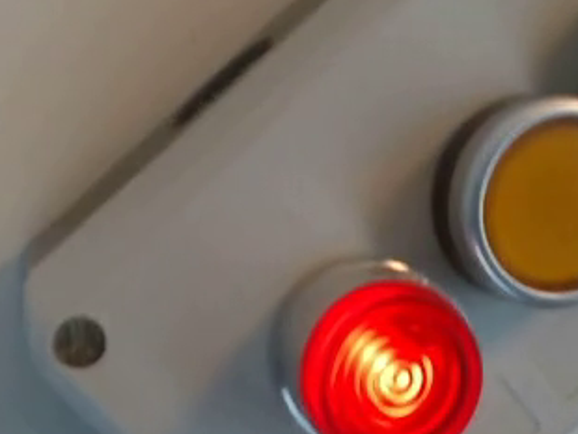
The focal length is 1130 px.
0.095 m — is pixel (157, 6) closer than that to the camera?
no
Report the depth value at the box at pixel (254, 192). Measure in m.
approx. 0.154 m
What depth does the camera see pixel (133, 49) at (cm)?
approx. 21.6 cm
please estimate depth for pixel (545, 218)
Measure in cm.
approx. 15.3 cm
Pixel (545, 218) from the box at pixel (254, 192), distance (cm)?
approx. 3.9 cm
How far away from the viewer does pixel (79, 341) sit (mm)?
approx. 151 mm
